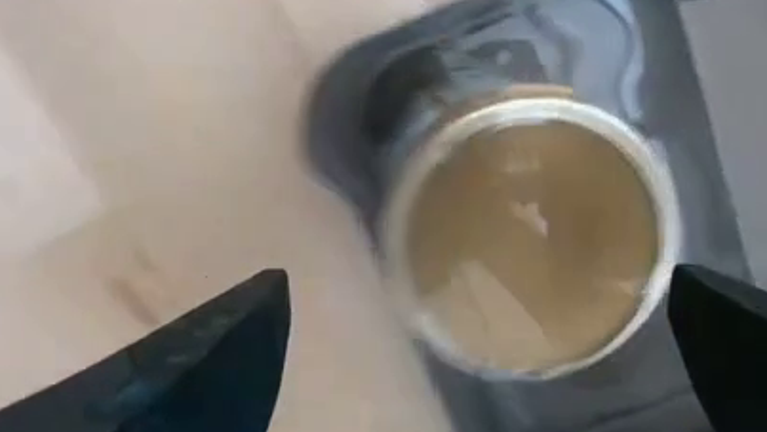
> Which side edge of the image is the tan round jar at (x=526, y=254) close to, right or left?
right
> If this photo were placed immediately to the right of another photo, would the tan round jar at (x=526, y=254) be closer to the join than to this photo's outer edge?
no
